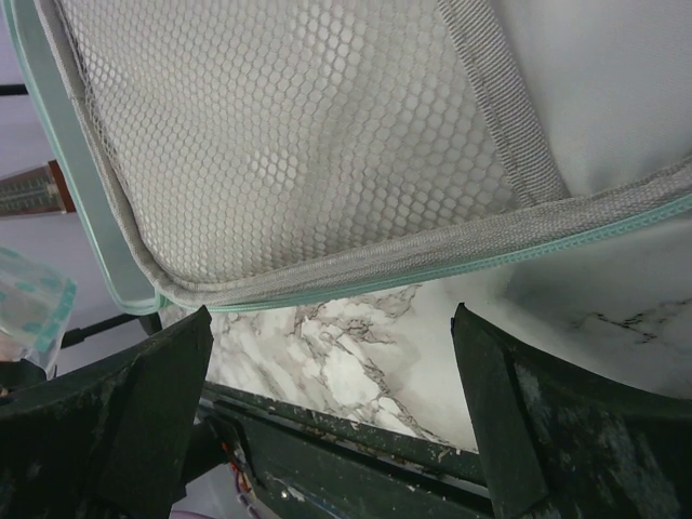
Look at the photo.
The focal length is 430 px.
front-most of the spot at pixel x=468, y=188, the spot at pixel x=324, y=317:
The spot at pixel x=468, y=188.
extra depth of the spot at pixel x=423, y=389 over the spot at pixel x=404, y=76:
0.094 meters.
proximity winner the spot at pixel x=93, y=80 vs the spot at pixel x=470, y=158:
The spot at pixel x=470, y=158.
